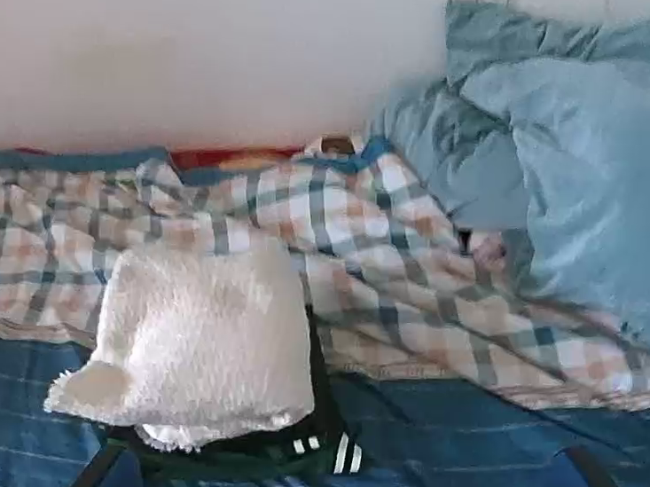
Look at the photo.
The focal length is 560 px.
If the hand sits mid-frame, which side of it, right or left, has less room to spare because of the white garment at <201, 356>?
left

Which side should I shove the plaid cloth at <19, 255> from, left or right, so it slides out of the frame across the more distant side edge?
left

